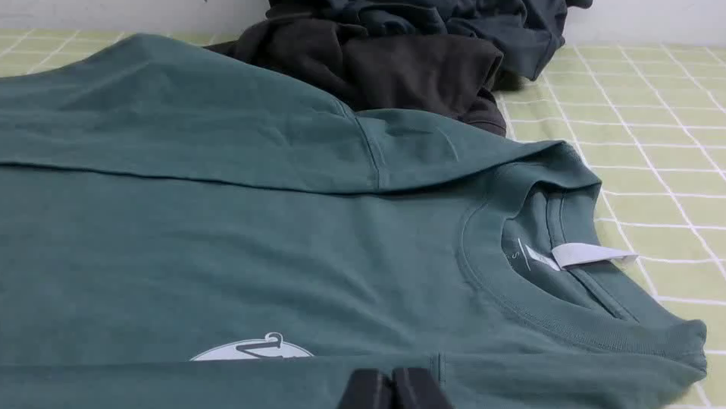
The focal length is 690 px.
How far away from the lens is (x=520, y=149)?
46.6cm

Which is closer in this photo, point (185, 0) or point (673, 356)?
point (673, 356)

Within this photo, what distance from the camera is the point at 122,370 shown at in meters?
0.321

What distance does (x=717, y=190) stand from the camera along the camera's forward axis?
19.16 inches

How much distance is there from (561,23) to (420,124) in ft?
0.924

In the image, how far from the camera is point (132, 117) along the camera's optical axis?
536mm

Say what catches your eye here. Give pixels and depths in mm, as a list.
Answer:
- chest logo (252, 350): 333 mm
- white neck label (589, 256): 398 mm

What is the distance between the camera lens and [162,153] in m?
0.495

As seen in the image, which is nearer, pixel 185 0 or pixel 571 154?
pixel 571 154

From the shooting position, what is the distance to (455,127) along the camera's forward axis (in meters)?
0.481

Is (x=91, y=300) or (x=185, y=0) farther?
(x=185, y=0)

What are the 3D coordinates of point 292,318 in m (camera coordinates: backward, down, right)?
(-0.354, 0.059, -0.036)

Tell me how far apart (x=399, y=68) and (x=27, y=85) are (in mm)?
316

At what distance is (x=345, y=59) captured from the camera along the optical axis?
0.549 meters

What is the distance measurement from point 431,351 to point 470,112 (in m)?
0.238

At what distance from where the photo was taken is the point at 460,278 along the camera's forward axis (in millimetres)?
382

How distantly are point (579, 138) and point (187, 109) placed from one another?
1.013 ft

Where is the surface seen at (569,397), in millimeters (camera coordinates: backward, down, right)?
(-303, 86, 92)
